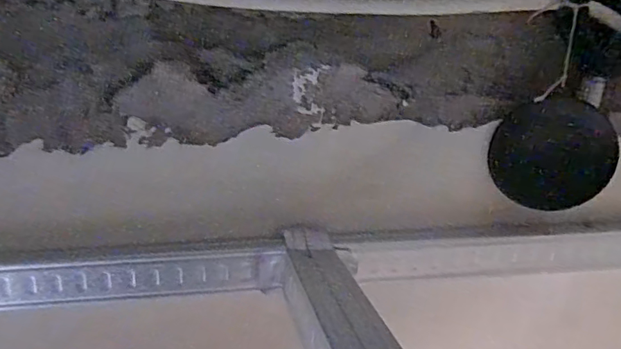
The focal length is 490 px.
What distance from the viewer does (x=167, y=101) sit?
0.317 m

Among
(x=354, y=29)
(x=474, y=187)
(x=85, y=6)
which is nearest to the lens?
(x=85, y=6)

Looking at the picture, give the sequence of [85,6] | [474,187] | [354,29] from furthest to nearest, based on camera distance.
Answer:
1. [474,187]
2. [354,29]
3. [85,6]

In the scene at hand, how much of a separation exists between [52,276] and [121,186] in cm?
7.2

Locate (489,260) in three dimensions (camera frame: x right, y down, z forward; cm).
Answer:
(13.4, 6.5, 38.4)

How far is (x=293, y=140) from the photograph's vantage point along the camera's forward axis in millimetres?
342

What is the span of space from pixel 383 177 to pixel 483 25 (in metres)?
0.128

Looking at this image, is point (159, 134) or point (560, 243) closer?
point (159, 134)

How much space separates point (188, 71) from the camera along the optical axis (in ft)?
1.048

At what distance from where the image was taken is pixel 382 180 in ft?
1.196

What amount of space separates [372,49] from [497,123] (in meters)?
0.110

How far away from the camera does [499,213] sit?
38.2 cm

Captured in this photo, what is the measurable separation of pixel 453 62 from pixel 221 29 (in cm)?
16.6

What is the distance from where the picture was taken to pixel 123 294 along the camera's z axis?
32.2cm

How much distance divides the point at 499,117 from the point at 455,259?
0.109m

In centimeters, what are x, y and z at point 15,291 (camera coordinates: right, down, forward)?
(-19.2, 7.6, 30.3)

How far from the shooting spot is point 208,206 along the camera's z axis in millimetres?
333

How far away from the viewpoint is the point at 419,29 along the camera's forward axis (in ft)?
1.160

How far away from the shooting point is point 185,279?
1.081ft

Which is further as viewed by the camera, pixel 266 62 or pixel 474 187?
pixel 474 187

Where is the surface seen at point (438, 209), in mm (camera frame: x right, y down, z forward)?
(94, 26, 375)

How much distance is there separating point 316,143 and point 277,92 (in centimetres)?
4.5

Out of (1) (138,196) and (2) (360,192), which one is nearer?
(1) (138,196)
